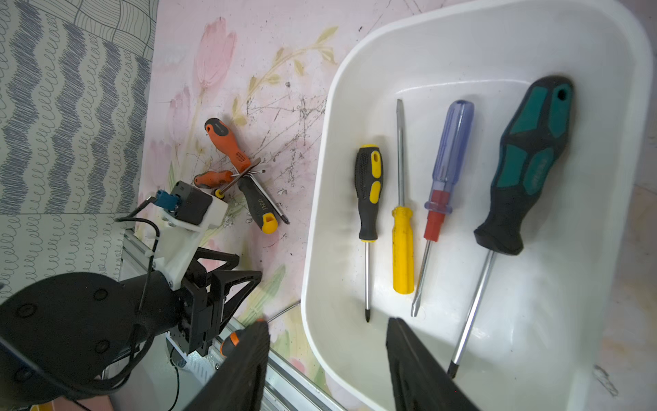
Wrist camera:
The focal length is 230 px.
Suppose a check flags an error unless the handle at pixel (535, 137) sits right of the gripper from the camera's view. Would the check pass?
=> yes
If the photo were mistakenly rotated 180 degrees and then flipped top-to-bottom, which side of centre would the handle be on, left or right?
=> left
